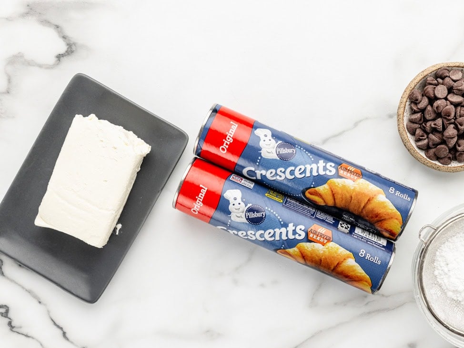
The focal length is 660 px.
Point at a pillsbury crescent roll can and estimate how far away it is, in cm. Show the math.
Pixel: (306, 173)
Endpoints: (201, 128), (408, 217)
Span in pixels = √((408 - 201)² + (217 - 128)²) = 225 px
Physical span ≈ 19.8 cm
Distance from the camera = focal length × physical span / span in pixels = 660 × 19.8 / 225 = 58.1 cm
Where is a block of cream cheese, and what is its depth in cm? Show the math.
Pixel: (92, 179)
Endpoints: (69, 234), (114, 124)
Span in pixels = √((114 - 69)² + (234 - 124)²) = 119 px
Physical span ≈ 10.7 cm
Distance from the camera = focal length × physical span / span in pixels = 660 × 10.7 / 119 = 59.3 cm
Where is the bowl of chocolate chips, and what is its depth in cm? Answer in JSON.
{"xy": [452, 117], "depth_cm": 59.5}
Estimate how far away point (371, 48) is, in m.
0.645
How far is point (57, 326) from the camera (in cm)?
64.2
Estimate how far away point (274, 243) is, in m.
0.583
